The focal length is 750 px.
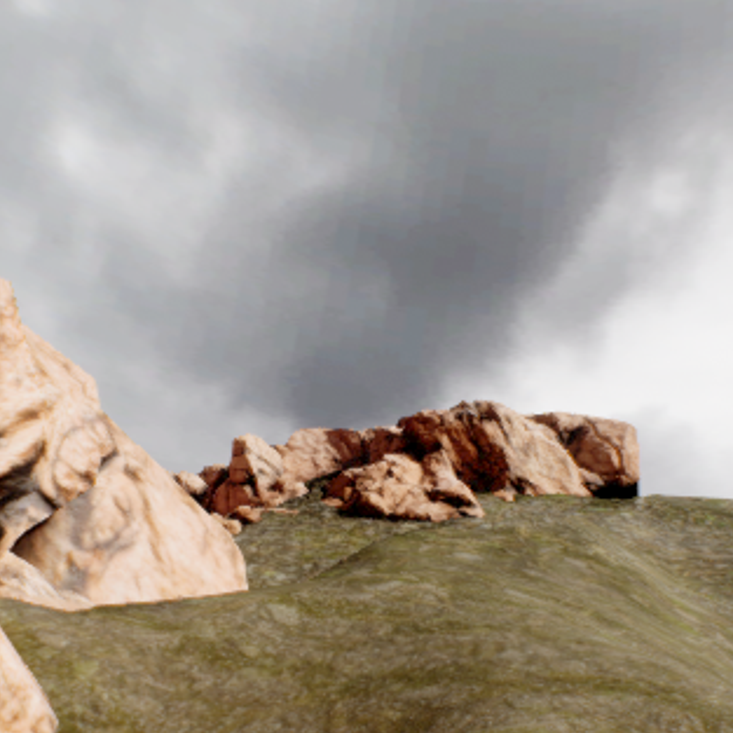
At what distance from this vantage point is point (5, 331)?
1578 cm

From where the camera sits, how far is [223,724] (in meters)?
10.7

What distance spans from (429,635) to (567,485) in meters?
62.1

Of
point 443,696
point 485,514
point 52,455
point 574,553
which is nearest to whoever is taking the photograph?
point 443,696

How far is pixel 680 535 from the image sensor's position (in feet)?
193

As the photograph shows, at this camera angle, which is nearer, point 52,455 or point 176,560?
point 52,455

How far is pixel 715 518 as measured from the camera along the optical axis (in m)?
64.0

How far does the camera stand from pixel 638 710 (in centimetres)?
939

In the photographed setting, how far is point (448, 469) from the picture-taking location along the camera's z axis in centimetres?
7096

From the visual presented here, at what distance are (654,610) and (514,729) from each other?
1869 centimetres

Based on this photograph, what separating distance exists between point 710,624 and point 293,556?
3120 cm

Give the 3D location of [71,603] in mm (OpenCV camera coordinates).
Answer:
(-6244, 5048, 15187)

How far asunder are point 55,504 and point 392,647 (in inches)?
315

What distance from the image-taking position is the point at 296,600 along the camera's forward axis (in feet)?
55.3

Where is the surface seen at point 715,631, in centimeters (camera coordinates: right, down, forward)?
(1217, 930, 2497)

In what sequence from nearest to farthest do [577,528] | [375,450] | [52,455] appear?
1. [52,455]
2. [577,528]
3. [375,450]

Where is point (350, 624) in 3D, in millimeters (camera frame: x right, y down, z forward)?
(-354, 5609, 15467)

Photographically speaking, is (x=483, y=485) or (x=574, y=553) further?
(x=483, y=485)

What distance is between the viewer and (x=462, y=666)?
39.3 ft

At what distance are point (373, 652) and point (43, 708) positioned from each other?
240 inches

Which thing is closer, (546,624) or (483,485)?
(546,624)

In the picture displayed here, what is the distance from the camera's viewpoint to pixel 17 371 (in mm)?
15451

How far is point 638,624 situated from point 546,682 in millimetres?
11469
